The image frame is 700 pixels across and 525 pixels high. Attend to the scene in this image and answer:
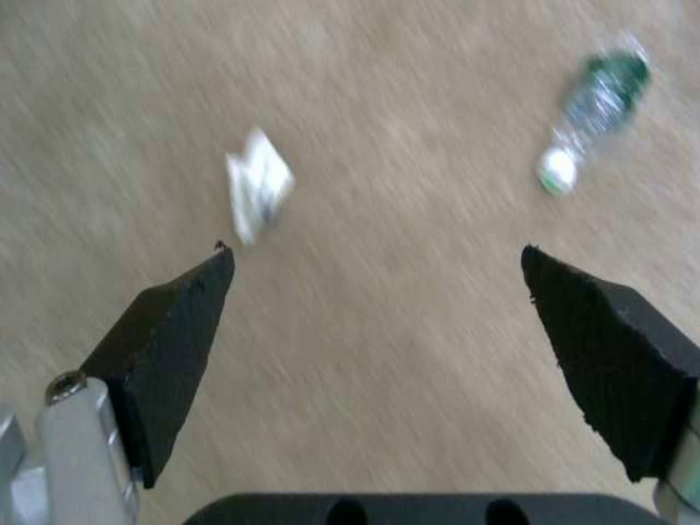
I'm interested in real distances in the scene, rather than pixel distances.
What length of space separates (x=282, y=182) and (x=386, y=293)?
0.447 feet

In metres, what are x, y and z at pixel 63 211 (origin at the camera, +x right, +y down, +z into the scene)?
(-0.269, -0.036, 0.324)

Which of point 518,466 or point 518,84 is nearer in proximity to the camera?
point 518,466

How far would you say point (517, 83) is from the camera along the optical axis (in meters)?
0.451

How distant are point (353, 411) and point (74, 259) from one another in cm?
27.6

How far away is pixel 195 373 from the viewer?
0.314 feet

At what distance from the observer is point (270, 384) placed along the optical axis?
32.3cm

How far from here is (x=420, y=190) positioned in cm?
39.3

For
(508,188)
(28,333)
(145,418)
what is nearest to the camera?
(145,418)

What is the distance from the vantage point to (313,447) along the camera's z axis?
1.040 ft

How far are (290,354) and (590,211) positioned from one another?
378mm

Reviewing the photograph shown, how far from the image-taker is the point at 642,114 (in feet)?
1.561

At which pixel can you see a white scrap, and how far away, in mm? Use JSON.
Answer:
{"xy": [259, 183], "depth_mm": 348}

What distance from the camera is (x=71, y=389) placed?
6.7 centimetres

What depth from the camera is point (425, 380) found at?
1.139 ft

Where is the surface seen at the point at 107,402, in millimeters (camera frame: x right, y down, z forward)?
(-48, 20, 68)

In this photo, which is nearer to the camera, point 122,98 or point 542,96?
point 122,98

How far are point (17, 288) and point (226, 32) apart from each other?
0.902 ft
